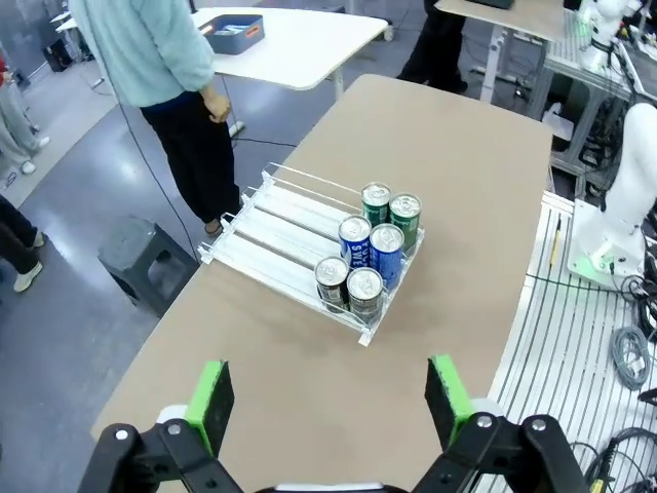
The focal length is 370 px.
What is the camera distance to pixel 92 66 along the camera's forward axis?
3.563 metres

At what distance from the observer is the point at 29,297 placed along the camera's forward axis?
5.852 feet

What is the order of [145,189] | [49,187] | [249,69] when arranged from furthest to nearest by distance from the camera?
[49,187], [145,189], [249,69]

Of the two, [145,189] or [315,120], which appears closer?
[145,189]

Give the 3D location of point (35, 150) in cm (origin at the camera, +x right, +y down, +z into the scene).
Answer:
(-281.4, -94.3, 264.0)

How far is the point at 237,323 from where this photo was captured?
25.72 inches

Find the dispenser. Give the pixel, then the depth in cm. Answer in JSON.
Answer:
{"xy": [270, 235], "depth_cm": 74.6}

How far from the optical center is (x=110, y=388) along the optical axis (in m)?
1.462

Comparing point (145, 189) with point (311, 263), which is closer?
point (311, 263)

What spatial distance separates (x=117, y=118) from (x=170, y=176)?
1.138 metres

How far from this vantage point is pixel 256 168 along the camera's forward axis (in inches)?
85.26

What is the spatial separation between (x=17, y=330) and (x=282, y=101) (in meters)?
2.389

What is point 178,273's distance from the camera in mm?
1744

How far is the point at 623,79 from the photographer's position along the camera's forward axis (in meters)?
1.224

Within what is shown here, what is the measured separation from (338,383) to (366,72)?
8.683 feet

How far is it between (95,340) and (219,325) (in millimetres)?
1420

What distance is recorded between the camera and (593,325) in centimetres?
69.5

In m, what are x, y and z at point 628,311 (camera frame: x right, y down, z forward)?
(0.746, 0.156, 0.694)

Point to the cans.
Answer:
[363,261]
